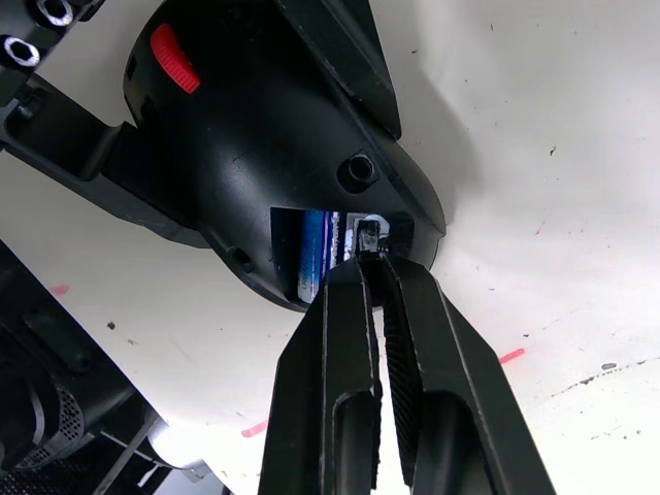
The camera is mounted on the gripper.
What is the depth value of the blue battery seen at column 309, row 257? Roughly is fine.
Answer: 12cm
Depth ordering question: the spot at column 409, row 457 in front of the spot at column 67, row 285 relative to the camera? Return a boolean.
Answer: true
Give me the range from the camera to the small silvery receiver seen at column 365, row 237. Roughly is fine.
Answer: 11cm
